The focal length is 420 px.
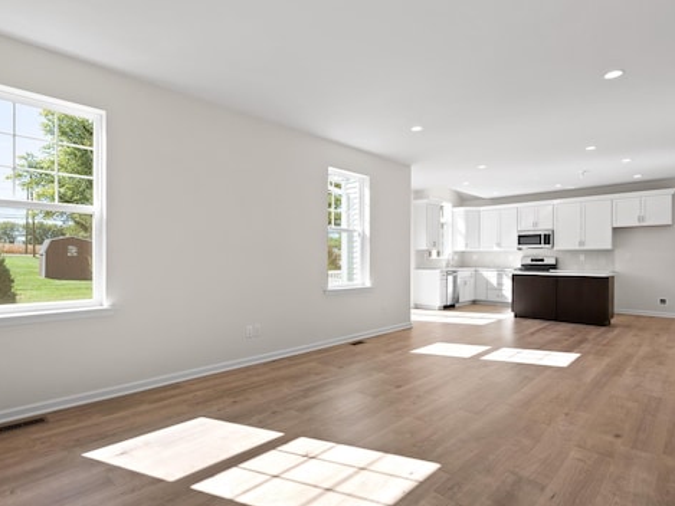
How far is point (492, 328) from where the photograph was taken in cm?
700

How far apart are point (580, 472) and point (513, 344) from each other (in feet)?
11.8

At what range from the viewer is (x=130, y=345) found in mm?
3449

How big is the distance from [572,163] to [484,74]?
425 cm

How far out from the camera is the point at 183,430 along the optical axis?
271cm

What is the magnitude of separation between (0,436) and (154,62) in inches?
115

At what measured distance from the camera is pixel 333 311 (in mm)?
5573

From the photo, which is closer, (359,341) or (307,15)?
(307,15)

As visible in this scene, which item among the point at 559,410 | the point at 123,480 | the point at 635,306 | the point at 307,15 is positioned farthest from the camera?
the point at 635,306

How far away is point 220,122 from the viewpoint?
4.22m

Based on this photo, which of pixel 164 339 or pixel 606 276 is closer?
pixel 164 339

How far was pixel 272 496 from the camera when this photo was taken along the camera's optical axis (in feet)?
6.47

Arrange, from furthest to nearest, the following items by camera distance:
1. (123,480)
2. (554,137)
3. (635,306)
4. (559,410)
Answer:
(635,306) > (554,137) > (559,410) > (123,480)

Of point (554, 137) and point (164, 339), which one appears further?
point (554, 137)

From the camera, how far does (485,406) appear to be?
3.30m

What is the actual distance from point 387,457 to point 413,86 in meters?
3.15

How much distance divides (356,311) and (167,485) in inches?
160

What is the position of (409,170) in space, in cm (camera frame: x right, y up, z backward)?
(119, 140, -718)

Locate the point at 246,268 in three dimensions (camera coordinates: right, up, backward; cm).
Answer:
(-100, -17, -447)

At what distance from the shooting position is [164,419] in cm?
290

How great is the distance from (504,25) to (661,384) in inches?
136

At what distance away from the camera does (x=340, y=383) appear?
384 centimetres

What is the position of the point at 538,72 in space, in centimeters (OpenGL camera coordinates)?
(169, 152, -368)
